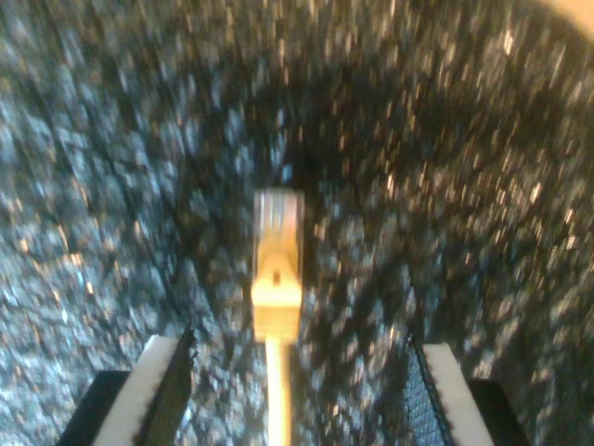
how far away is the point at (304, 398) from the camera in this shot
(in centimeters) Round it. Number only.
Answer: 16
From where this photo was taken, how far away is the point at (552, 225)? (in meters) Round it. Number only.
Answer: 0.15
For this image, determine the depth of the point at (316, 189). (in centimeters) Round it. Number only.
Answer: 13
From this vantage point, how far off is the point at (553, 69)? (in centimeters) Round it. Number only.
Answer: 13
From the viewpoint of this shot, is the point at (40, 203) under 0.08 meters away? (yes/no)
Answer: No
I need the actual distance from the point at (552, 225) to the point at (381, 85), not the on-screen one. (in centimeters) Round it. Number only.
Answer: 6
